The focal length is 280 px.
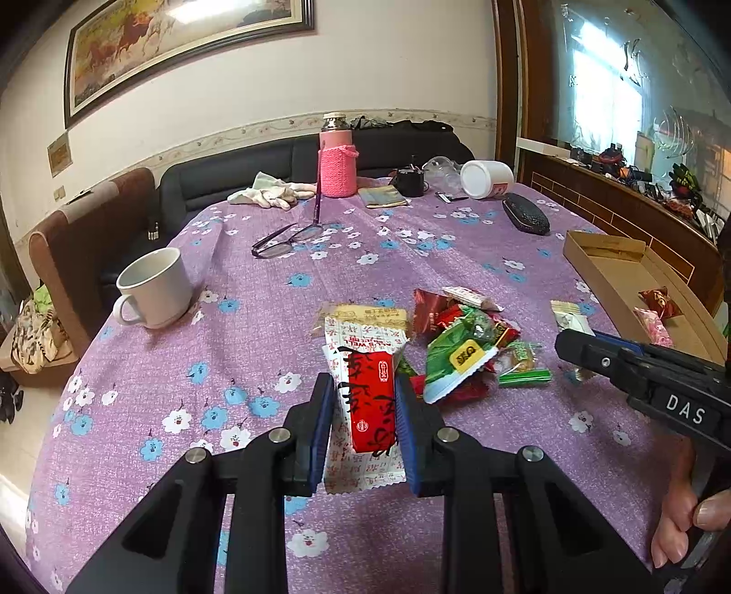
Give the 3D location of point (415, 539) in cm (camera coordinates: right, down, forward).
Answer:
(2.8, 12.4, 11.1)

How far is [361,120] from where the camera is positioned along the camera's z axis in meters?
1.386

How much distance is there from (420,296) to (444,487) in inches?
7.54

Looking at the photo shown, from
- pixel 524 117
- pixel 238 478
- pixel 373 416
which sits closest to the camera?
pixel 238 478

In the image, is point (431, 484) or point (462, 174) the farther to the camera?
point (462, 174)

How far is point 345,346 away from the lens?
0.119 m

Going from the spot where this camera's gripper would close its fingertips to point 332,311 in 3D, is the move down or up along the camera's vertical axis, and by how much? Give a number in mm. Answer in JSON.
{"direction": "up", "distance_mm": 31}

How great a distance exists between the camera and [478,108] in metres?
1.461

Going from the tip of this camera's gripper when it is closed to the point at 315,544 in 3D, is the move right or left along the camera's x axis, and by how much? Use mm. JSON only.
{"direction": "left", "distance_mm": 26}

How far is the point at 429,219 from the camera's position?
445mm

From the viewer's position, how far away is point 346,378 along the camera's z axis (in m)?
0.111

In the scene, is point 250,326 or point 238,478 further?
point 250,326

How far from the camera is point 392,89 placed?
133.6 centimetres

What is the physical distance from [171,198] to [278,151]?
26.35 inches

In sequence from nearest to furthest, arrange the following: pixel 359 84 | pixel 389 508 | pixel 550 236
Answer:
pixel 389 508, pixel 550 236, pixel 359 84

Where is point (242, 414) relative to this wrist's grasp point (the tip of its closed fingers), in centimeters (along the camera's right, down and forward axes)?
(-8.7, 4.2, 4.9)

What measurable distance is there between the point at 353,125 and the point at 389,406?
5.576 feet

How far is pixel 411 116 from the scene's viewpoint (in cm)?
145.7

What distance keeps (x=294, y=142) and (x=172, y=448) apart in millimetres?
1549

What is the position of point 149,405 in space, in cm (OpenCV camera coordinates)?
(-18.0, 8.3, 17.5)

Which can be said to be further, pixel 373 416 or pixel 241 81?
pixel 241 81

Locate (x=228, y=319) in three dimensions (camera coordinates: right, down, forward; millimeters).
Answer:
(-138, 12, 263)

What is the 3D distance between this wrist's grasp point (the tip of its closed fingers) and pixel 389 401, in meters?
0.024

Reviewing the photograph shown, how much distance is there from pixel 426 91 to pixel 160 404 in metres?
1.960

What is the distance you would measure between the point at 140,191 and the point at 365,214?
151.3 cm

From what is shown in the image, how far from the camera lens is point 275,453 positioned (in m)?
0.071

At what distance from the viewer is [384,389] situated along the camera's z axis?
0.366 ft
